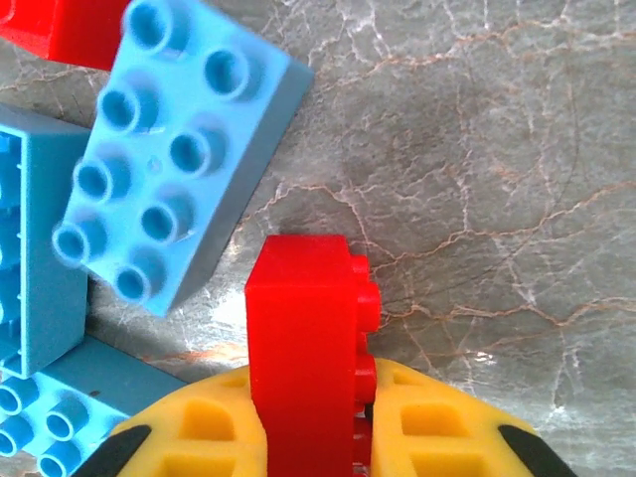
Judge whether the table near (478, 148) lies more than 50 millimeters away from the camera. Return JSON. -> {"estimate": true}
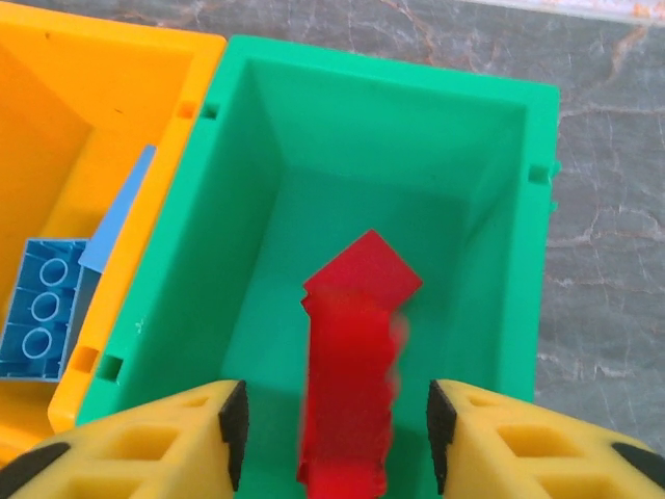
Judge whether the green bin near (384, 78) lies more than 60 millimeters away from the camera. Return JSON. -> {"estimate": true}
